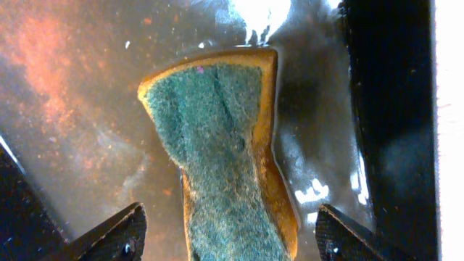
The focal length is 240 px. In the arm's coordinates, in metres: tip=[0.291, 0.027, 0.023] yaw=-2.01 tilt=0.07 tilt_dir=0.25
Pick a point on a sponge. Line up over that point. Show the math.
Sponge: at (217, 145)
Spot straight below the gripper: (229, 214)
Error right in the image ≈ -0.005 m
Error up in the image ≈ 0.027 m
Image right, in the arm's axes = (cos(yaw), sin(yaw)) = (cos(-2.01), sin(-2.01)) = (-0.425, -0.905)
Image up, in the arm's axes = (-sin(yaw), cos(yaw)) = (0.905, -0.425)
Move = error right × image right + error up × image up = -0.005 × (-0.425, -0.905) + 0.027 × (0.905, -0.425) = (0.027, -0.007) m
Target = tip + move = (0.291, 0.027) + (0.027, -0.007) = (0.318, 0.020) m
Distance to move = √(0.027² + (-0.007)²) = 0.028 m
Already lined up (within 0.02 m)? 0.028 ≥ 0.02, so no
